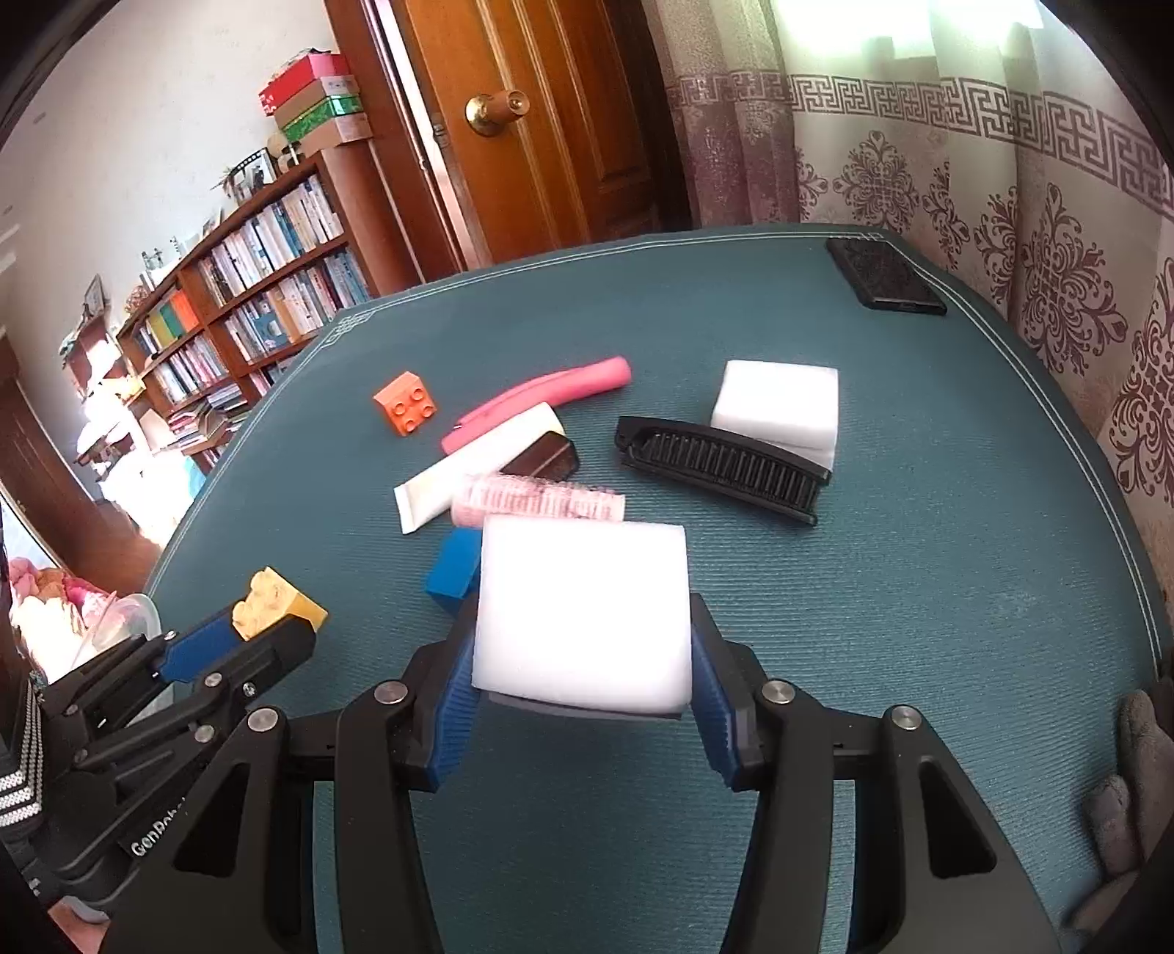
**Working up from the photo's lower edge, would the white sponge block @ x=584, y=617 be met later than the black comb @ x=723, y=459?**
no

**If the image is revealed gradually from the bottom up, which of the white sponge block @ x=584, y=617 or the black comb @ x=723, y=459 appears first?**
the white sponge block

